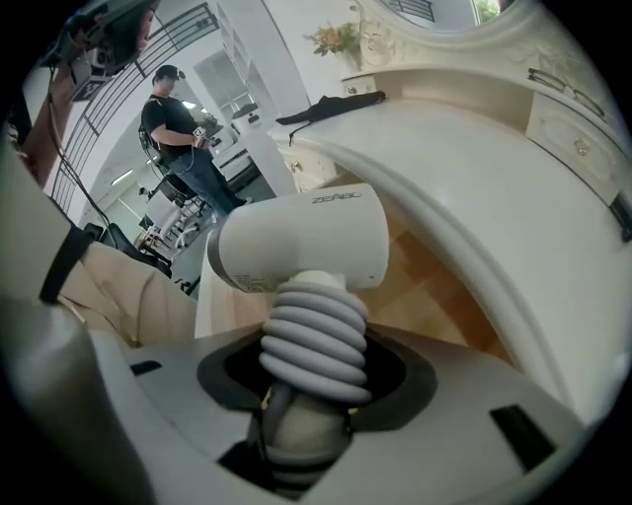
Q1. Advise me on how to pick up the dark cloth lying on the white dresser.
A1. Pinch a raised fold of the cloth and lift it straight up so it doesn't drag across the dresser.

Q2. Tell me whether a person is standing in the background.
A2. Yes, a person in a dark top and jeans is standing in the background.

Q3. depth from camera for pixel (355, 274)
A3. about 0.087 m

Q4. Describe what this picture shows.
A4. A fisheye view shows a pale robot part wrapped in a coiled grey hose in front of a curved white dresser with a mirror, with a person standing in a bright room behind it.

